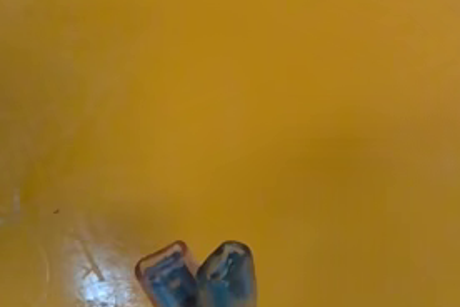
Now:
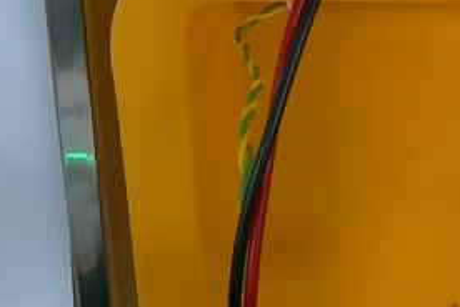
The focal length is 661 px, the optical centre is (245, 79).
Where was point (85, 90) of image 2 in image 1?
out of view
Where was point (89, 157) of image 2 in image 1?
out of view
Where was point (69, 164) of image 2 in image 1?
out of view
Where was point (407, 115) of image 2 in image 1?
out of view
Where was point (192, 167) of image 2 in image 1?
out of view
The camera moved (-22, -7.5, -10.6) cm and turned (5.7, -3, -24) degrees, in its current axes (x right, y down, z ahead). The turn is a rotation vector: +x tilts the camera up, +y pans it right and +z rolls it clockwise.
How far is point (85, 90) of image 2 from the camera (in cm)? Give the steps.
Match in image 1: out of view, so can't triangulate
Depth: about 18.8 cm
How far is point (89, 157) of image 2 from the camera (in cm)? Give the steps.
Match in image 1: out of view, so can't triangulate
Depth: about 19.5 cm
